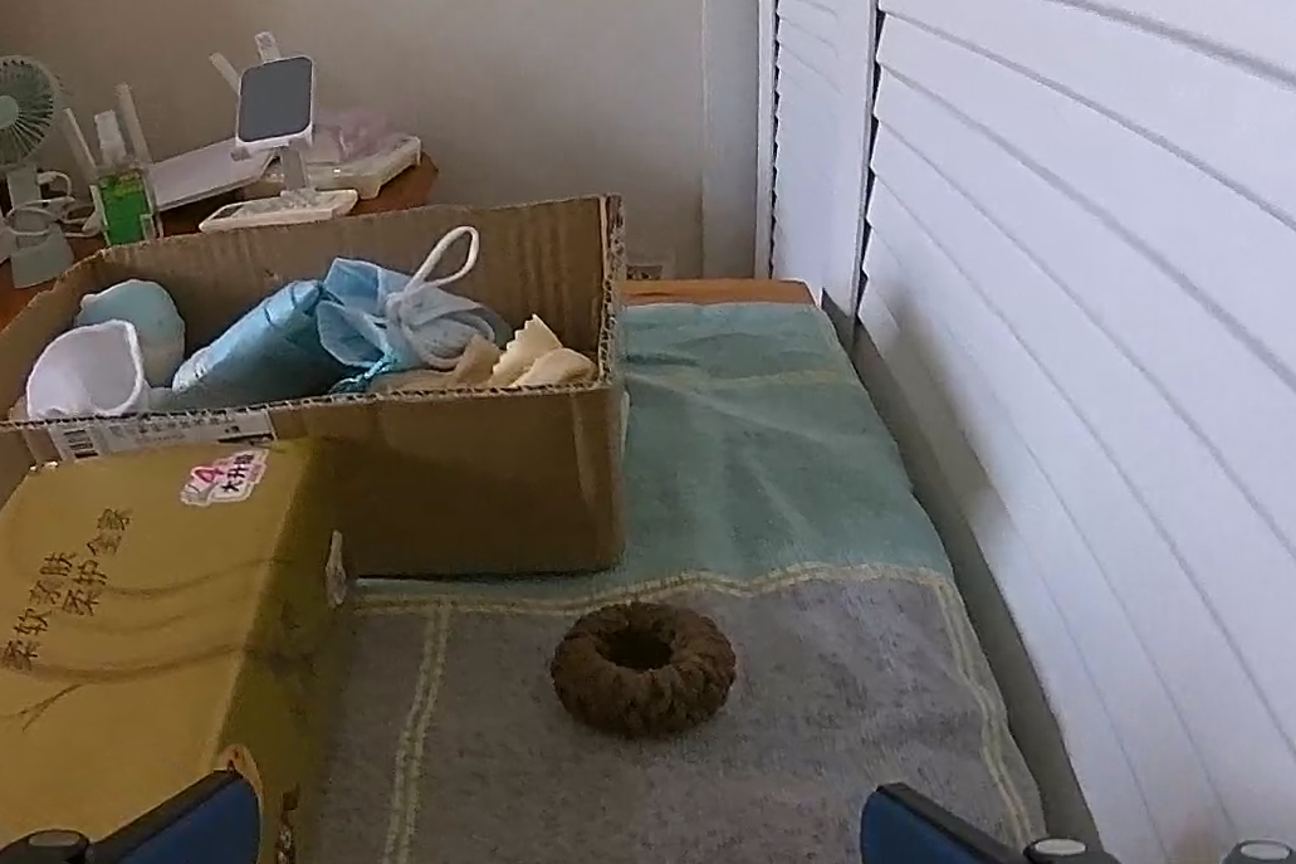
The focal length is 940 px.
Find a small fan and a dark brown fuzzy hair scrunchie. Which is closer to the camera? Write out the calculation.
Small fan: pixel (5, 112), depth ≈ 63.6 cm
Dark brown fuzzy hair scrunchie: pixel (634, 669), depth ≈ 21.2 cm
Compare the depths: 21.2 < 63.6
Closer: dark brown fuzzy hair scrunchie
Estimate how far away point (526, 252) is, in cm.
33.8
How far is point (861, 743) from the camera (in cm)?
21.0
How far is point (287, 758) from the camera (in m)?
0.195
